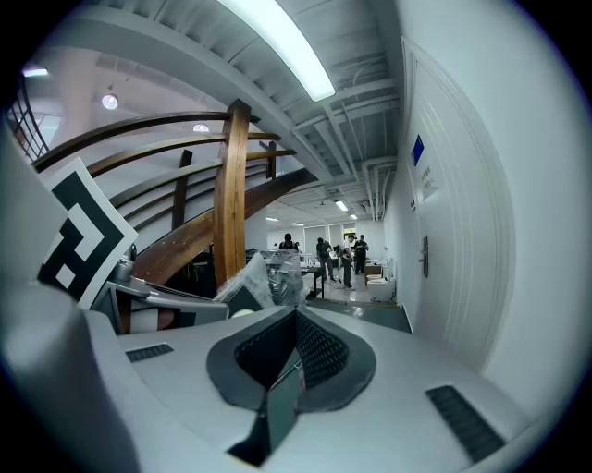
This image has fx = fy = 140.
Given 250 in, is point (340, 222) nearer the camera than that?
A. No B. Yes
B
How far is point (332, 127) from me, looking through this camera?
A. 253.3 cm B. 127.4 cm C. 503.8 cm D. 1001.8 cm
B
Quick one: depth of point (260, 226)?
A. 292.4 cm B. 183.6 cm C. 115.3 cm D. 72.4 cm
A
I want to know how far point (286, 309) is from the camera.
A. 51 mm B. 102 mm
B
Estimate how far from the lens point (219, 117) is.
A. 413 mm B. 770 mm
B
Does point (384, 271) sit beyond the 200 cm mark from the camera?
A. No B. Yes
B
